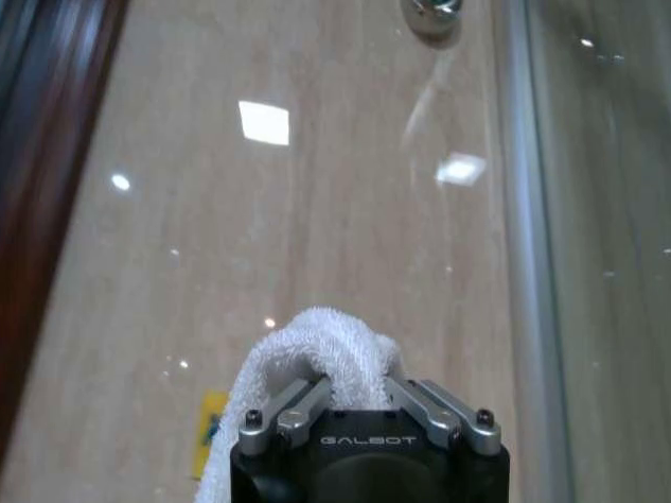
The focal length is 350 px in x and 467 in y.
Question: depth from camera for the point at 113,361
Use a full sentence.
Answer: The distance between the camera and the point at 113,361 comes out to 13.8 inches.

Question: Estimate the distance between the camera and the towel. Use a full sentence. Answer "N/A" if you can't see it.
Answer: Seen from the camera, the towel lies at a depth of 6.7 inches.

